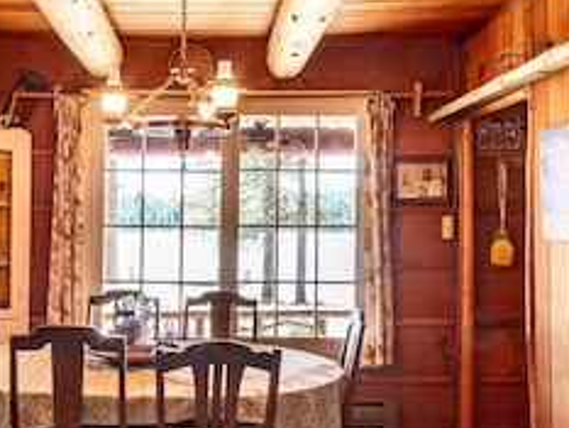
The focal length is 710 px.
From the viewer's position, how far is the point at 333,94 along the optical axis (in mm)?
4422

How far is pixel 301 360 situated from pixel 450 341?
5.32 feet

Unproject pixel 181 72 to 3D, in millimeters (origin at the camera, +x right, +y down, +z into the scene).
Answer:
(-453, -608, 3037)

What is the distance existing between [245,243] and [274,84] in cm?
100

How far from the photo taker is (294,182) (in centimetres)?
448

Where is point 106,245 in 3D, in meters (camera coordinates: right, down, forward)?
(-1.12, 0.20, 4.33)

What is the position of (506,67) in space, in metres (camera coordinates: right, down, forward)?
(1.06, -0.71, 3.61)

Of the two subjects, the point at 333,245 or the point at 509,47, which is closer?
the point at 509,47

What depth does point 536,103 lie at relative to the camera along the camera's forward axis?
3.38 m

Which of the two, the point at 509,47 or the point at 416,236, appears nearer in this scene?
the point at 509,47

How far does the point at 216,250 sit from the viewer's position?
174 inches

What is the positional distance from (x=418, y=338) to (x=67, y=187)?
233 centimetres

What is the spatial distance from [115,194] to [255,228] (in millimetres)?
896

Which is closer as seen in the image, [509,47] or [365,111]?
[509,47]

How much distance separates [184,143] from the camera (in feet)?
10.2

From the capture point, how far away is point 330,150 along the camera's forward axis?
4.50 m

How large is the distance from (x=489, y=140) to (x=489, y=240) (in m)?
0.61

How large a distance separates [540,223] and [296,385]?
140 cm

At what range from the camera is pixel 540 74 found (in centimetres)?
326

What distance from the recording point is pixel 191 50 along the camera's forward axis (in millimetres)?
4324

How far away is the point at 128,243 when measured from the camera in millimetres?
4360
